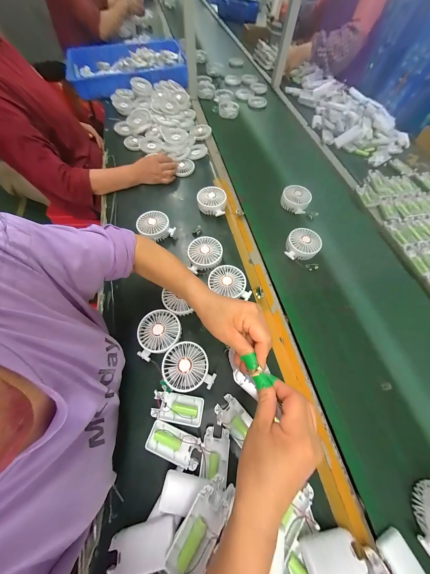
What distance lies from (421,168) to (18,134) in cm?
124.6

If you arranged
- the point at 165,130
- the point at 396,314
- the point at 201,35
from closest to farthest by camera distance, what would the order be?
the point at 396,314, the point at 165,130, the point at 201,35

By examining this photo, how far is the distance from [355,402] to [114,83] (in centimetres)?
139.8

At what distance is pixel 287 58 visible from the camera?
2.808 feet

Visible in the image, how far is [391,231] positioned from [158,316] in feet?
2.248

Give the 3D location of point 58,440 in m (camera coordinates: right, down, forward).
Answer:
(-0.160, 0.156, 0.187)

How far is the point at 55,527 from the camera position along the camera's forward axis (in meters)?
0.163

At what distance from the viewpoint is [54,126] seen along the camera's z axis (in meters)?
0.530

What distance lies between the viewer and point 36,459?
0.166 metres

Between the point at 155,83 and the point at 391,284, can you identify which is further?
the point at 155,83

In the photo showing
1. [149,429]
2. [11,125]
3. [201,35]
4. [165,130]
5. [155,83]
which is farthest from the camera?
[201,35]

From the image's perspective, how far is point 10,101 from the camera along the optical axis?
1.424 ft

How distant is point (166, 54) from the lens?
79.5 cm

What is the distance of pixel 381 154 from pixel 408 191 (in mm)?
201

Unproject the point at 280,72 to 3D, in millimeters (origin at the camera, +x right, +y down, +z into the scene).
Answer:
(316, -1040, 889)

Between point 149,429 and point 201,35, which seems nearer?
point 149,429

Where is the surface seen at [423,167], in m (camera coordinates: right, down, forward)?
(0.750, -0.429, 0.660)

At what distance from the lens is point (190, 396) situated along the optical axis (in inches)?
13.91

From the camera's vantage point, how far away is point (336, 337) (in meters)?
0.467

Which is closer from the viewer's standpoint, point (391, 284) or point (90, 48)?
point (391, 284)

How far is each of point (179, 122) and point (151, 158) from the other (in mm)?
301

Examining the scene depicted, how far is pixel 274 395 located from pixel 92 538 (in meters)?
0.373

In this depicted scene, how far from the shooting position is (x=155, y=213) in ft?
1.665
